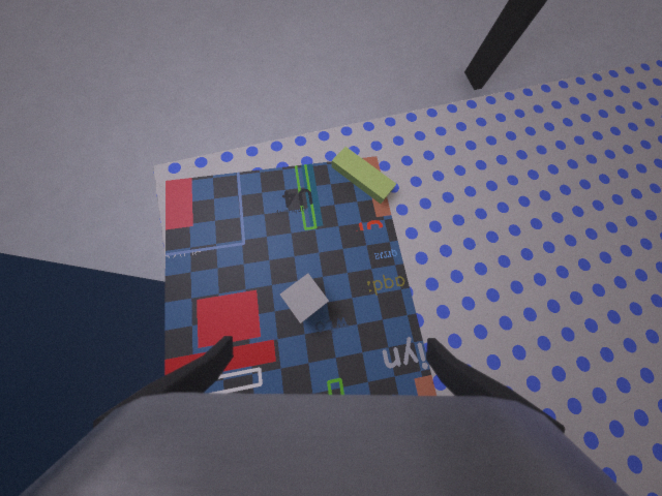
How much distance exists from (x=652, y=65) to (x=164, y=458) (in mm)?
807

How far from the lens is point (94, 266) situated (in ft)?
3.155

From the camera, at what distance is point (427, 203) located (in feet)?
1.063

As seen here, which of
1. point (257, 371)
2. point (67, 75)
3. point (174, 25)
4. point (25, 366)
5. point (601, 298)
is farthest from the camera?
point (174, 25)

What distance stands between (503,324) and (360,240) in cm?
20.5

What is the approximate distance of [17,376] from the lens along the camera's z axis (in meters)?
0.394

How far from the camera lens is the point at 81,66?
121.2cm

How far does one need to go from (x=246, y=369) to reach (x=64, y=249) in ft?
4.121

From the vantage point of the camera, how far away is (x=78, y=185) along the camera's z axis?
1046 mm

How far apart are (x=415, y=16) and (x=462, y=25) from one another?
30.4cm

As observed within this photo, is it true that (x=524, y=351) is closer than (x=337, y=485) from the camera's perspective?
No

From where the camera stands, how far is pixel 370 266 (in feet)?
0.971

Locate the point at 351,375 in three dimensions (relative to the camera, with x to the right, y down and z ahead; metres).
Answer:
(0.023, 0.145, 0.263)

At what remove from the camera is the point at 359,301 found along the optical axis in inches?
11.18

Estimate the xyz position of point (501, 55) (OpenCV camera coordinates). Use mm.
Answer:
(834, -946, 1134)

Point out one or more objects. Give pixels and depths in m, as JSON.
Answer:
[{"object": "block", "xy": [363, 175], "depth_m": 0.311}, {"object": "cube", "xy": [304, 298], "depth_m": 0.245}]

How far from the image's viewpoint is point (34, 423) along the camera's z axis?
399 millimetres

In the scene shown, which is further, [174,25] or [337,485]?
[174,25]
